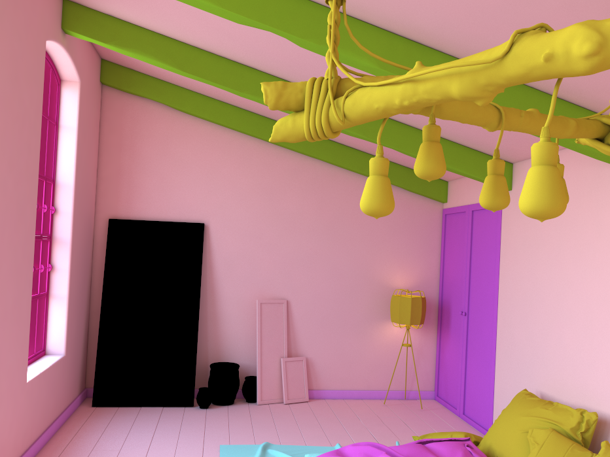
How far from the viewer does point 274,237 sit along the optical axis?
7497mm

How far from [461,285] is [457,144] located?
79.4 inches

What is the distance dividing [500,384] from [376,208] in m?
5.01

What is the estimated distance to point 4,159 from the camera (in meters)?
4.15

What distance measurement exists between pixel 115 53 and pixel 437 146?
19.0ft

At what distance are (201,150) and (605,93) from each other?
16.0ft

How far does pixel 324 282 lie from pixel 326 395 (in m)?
1.48

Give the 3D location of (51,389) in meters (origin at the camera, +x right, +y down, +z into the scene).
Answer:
(-2.44, 1.56, 5.62)

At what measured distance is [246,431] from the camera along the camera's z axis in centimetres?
605

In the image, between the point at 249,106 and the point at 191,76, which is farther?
the point at 249,106

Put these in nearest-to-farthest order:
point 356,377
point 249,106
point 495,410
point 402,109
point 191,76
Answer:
point 402,109
point 191,76
point 495,410
point 249,106
point 356,377

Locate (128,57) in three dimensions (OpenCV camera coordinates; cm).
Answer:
(-200, -195, 668)

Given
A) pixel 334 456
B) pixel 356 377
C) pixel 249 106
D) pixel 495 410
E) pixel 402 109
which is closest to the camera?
pixel 402 109

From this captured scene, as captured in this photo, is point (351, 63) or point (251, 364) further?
point (251, 364)

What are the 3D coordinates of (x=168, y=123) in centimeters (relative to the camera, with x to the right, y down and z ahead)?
(-171, -132, 735)

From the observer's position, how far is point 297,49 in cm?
480

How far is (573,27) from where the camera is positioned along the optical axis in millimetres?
1193

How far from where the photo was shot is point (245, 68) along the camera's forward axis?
5628mm

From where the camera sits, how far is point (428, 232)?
780 centimetres

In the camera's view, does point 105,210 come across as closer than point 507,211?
No

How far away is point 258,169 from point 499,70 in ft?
20.6

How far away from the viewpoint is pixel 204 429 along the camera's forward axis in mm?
6036

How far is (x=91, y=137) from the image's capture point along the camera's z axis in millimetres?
6797
